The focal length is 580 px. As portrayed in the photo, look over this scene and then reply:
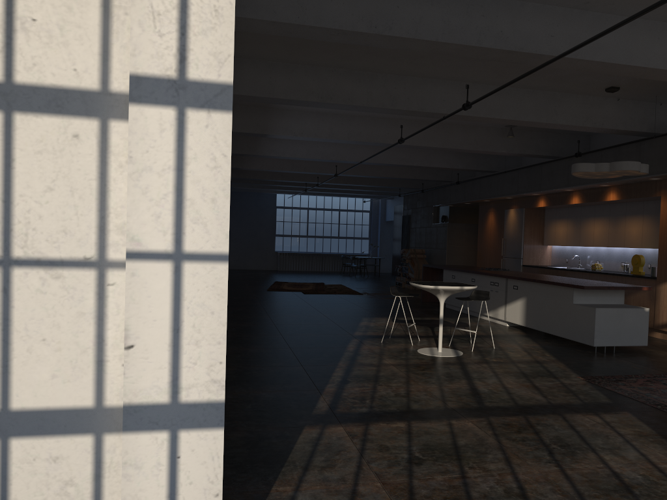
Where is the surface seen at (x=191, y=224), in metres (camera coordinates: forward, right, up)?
(2.38, -0.68, 0.16)

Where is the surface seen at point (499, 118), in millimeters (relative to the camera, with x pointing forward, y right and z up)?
(8945, 2188, 2241)

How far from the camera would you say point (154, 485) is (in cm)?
238

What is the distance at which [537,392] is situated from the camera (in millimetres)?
5941

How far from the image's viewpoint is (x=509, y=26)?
19.0 ft

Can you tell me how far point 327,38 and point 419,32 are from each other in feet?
2.94

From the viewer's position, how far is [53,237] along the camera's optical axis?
2.37 m

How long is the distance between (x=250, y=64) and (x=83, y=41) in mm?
5947

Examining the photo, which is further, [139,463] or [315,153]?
[315,153]

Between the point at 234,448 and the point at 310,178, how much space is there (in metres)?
16.4

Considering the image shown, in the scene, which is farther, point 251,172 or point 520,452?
point 251,172

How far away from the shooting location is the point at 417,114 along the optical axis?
8.84 metres

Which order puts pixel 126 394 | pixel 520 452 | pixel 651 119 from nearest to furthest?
pixel 126 394 < pixel 520 452 < pixel 651 119

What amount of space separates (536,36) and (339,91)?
127 inches

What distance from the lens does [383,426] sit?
467 cm

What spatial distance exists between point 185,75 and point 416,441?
3.12 m

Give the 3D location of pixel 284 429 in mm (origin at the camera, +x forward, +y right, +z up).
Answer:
(4521, -577, -1308)

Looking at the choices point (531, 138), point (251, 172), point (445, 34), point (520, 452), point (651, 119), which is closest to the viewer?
point (520, 452)

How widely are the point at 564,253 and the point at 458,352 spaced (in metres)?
7.06

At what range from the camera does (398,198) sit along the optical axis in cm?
2589

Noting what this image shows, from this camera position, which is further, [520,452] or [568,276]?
[568,276]

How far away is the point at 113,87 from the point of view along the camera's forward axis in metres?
2.40

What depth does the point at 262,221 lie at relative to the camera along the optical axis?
26.8m
